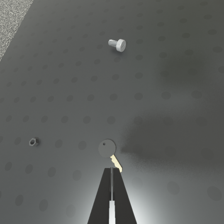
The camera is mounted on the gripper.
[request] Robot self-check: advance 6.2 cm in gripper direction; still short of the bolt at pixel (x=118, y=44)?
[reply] Yes.
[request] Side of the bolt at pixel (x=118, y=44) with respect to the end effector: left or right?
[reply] Right.
